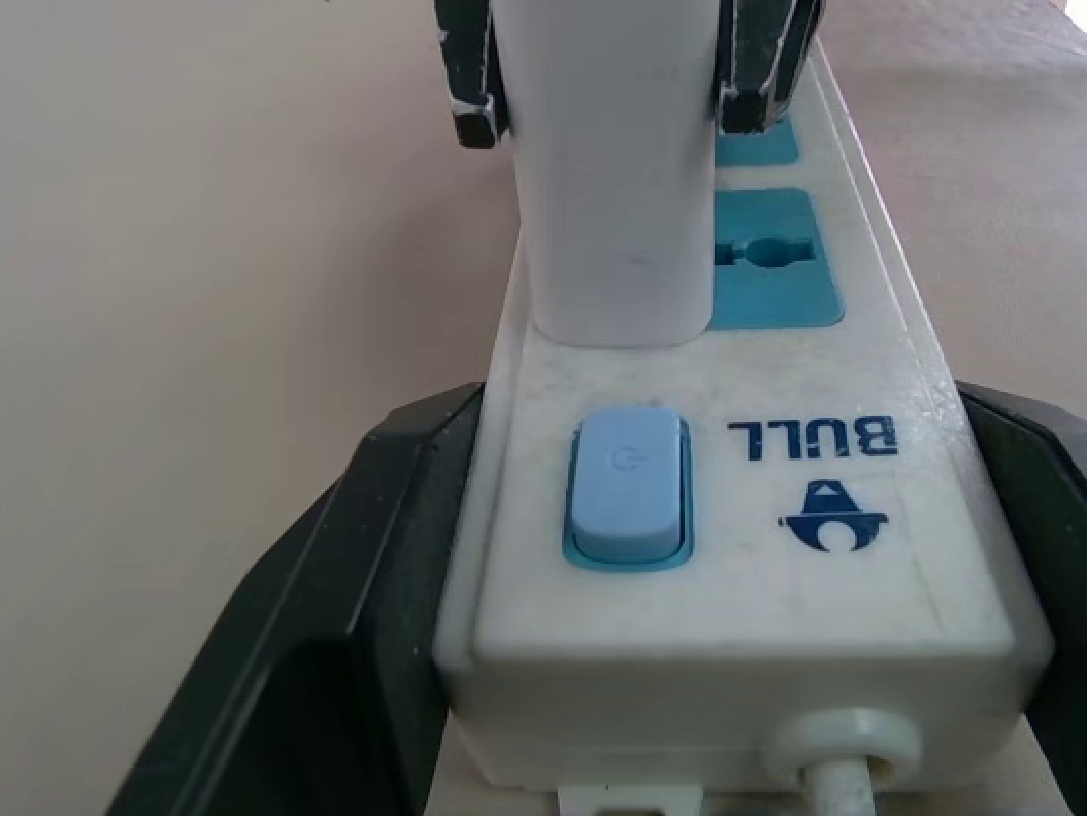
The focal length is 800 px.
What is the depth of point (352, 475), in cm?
7.8
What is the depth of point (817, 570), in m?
0.075
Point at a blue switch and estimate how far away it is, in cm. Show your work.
Position in the image: (629, 479)
Endpoints: (570, 487), (687, 487)
Apparent size = 687 − 570 = 117 px
True size ≈ 1.2 cm
Depth = focal length × true size / apparent size = 800 × 1.2 / 117 = 8.2 cm
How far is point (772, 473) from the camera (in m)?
0.084
